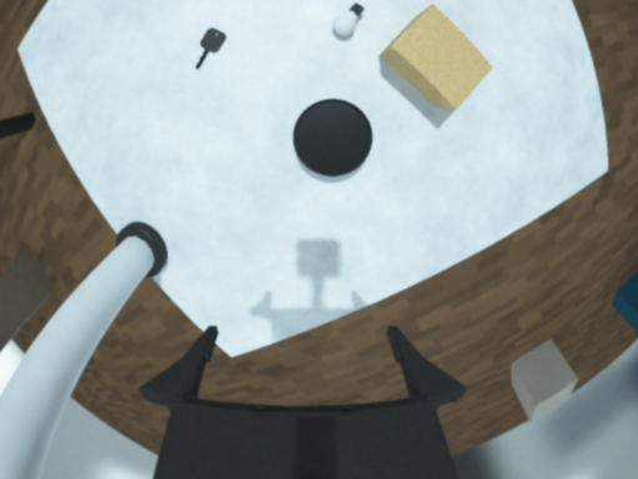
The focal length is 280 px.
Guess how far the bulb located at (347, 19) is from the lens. Approx. 0.223 m
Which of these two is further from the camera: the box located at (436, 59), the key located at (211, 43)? The key
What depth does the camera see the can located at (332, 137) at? Approx. 0.274 m
